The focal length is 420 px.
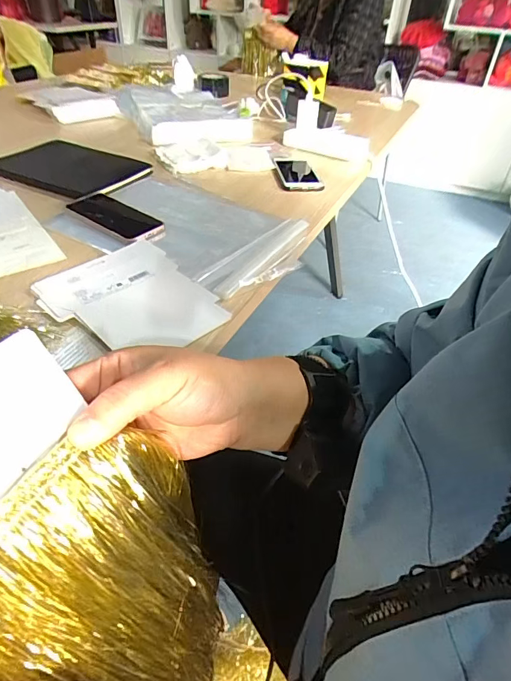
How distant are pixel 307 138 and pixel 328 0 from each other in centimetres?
97.0

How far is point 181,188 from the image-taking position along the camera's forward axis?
78.0 centimetres

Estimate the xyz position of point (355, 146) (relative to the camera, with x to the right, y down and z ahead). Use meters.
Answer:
(0.258, -0.501, 1.076)

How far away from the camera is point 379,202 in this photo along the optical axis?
98.80 inches

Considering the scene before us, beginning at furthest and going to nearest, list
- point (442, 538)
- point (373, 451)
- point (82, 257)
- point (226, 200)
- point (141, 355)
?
point (226, 200), point (82, 257), point (141, 355), point (373, 451), point (442, 538)

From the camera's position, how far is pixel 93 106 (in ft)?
3.693

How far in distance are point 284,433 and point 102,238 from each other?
45.8 cm

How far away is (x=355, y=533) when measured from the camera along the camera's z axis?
0.657ft

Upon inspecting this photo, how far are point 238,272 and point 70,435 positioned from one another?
1.225 feet

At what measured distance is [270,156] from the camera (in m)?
0.889

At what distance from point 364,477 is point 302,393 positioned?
8.6cm

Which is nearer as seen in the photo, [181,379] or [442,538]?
[442,538]

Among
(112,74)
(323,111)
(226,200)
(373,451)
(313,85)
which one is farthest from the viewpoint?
(112,74)

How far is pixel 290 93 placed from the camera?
121.8 cm

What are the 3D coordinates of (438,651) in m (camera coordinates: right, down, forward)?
(0.064, 0.109, 0.146)

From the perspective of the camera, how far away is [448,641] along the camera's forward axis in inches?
5.69

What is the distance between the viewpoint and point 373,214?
8.031ft

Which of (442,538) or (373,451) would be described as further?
(373,451)

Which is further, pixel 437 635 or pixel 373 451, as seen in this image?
pixel 373 451

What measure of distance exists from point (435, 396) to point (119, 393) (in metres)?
0.159

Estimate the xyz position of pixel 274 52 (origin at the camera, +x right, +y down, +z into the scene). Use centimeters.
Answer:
(7.8, -118.1, 170.4)

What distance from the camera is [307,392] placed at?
0.969 ft

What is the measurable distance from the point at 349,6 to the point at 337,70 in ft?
0.628
